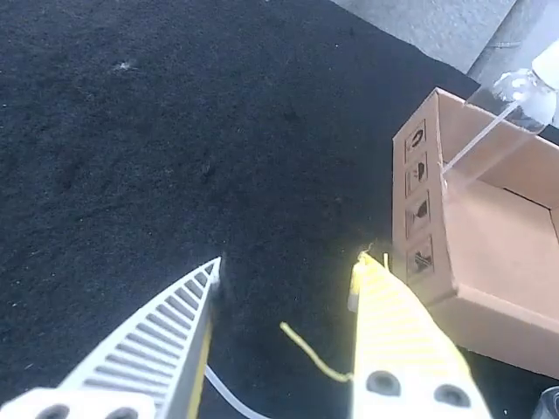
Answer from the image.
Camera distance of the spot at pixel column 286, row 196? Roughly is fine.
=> ~266 millimetres.
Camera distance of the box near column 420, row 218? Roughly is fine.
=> ~243 millimetres.
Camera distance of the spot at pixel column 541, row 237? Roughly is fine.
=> ~322 millimetres.
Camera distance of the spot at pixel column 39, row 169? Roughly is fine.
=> ~222 millimetres.
